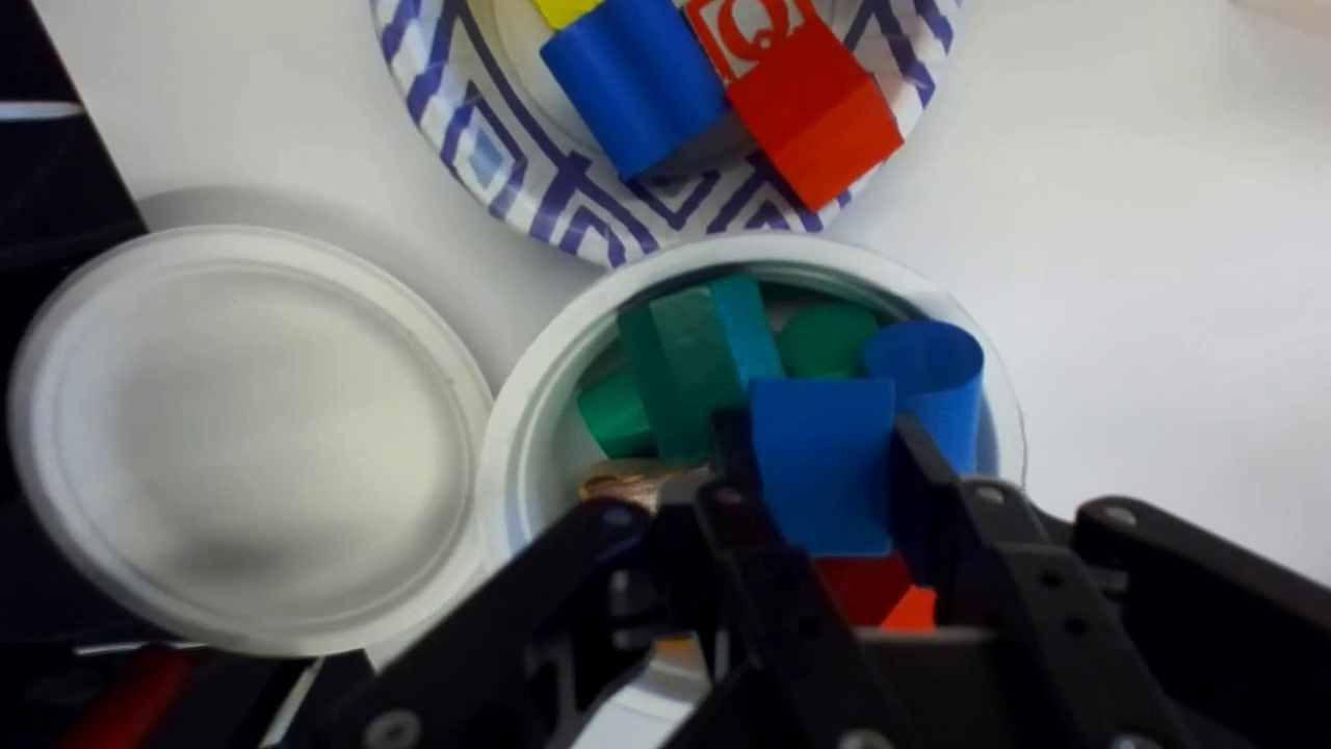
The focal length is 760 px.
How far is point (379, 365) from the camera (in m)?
0.25
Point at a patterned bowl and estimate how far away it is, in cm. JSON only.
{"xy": [496, 118], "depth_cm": 21.0}
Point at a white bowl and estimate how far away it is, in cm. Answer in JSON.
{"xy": [538, 450], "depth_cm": 21.9}
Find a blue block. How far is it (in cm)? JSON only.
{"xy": [626, 58], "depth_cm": 19.5}
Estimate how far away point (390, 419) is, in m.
0.26
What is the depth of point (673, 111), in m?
0.20
